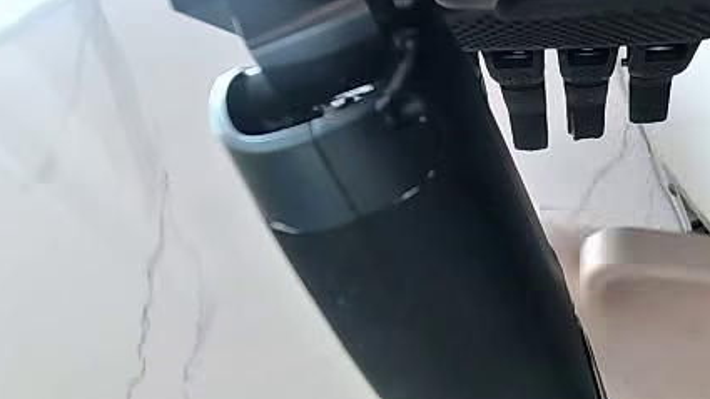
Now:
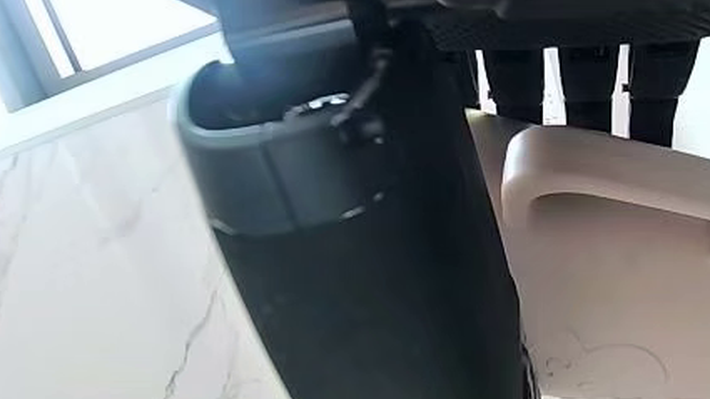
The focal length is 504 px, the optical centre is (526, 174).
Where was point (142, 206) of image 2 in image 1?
[56, 146]
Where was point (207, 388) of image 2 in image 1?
[183, 315]
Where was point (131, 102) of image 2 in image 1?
[7, 34]
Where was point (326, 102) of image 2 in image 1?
moved
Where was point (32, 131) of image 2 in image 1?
out of view
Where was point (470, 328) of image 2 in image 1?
on the gripper
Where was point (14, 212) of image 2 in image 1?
out of view
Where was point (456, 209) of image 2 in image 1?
on the gripper
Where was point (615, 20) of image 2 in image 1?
on the gripper
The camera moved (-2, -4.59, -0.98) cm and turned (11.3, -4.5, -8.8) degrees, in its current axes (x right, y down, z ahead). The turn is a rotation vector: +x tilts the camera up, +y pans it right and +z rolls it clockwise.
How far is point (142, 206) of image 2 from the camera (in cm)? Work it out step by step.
Match in image 1: (56, 146)
Lens distortion: small
With the camera's turn undone = (56, 146) rotated by (-11.3, 4.5, 8.8) degrees = (129, 180)
Parallax in y = 180 − 206 = -26 px
Pixels from centre = 180 − 174 = 6 px
Depth = (focal length × move down − pixels from centre × move ahead) / parallax = (504 × (-4.59) − 6 × (-0.98)) / (-26) = (-2313.36 − (-5.88)) / (-26) = -2307.48 / (-26) = 88.7 cm
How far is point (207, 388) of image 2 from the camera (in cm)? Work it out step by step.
Match in image 1: (183, 315)
Lens distortion: small
With the camera's turn undone = (183, 315) rotated by (-11.3, 4.5, 8.8) degrees = (193, 365)
Parallax in y = 365 − 388 = -23 px
Pixels from centre = 365 − 174 = 191 px
Depth = (focal length × move down − pixels from centre × move ahead) / parallax = (504 × (-4.59) − 191 × (-0.98)) / (-23) = (-2313.36 − (-187.18)) / (-23) = -2126.18 / (-23) = 92.4 cm
